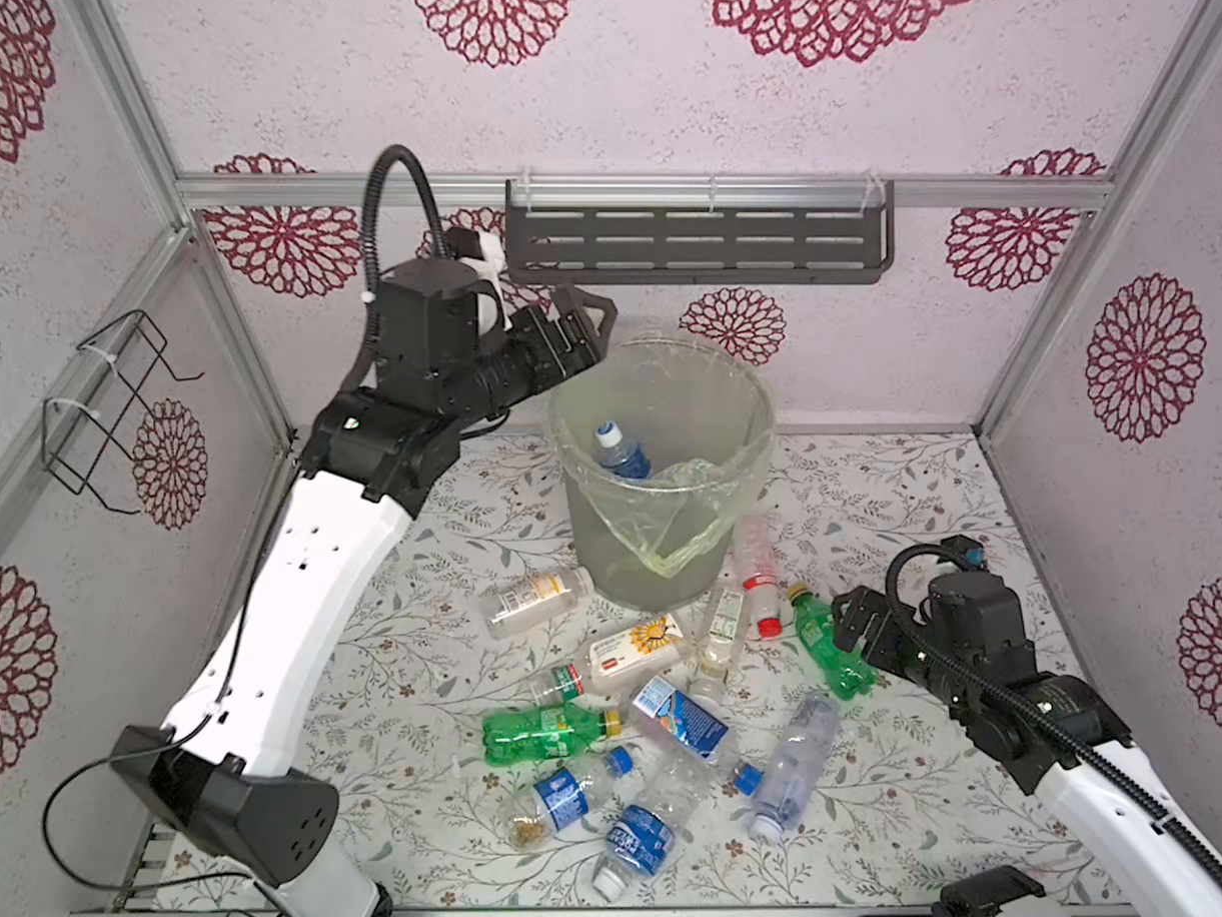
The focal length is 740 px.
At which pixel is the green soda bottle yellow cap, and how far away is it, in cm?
(560, 729), 85.3 cm
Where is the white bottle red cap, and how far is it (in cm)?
(756, 534), 103.9 cm
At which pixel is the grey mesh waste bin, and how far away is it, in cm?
(601, 567), 100.1 cm
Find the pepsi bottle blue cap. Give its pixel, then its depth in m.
(558, 799), 0.805 m
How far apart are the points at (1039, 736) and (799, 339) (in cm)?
76.7
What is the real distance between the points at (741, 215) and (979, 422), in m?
0.596
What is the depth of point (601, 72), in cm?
85.9
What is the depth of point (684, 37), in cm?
82.6
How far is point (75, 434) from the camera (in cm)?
74.4
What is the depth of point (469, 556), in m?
1.082
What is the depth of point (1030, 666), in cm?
58.8
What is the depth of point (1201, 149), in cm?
84.2
